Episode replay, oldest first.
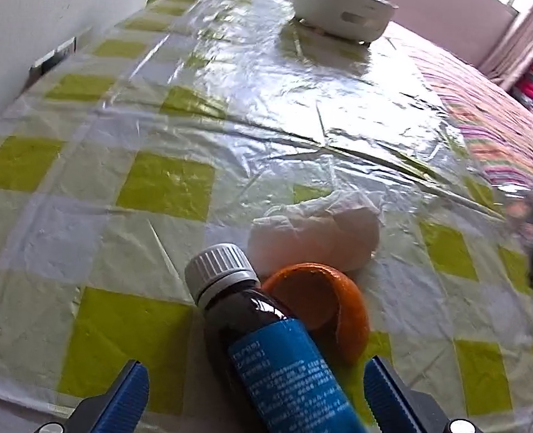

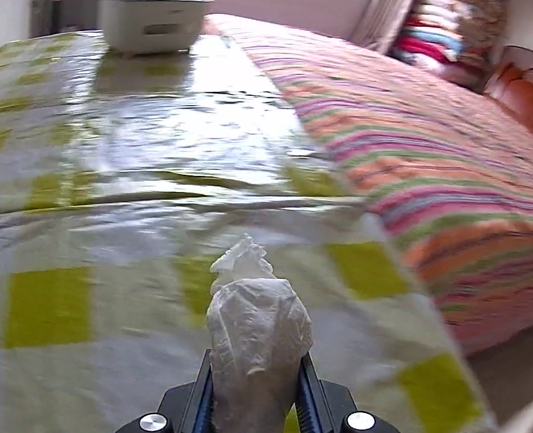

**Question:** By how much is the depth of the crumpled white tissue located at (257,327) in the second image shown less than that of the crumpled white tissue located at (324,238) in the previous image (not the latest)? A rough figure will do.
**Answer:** 3 inches.

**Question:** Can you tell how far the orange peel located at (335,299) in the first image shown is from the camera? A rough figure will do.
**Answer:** 6 inches.

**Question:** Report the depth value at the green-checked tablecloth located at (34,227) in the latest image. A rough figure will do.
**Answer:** 8 inches.

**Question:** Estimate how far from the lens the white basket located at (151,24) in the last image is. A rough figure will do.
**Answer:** 21 inches.

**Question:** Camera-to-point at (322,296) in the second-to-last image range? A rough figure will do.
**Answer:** 6 inches.

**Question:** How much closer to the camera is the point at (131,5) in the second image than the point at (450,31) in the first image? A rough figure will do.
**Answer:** 68 inches.

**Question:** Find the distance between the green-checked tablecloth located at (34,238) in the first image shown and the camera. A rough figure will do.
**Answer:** 6 inches.

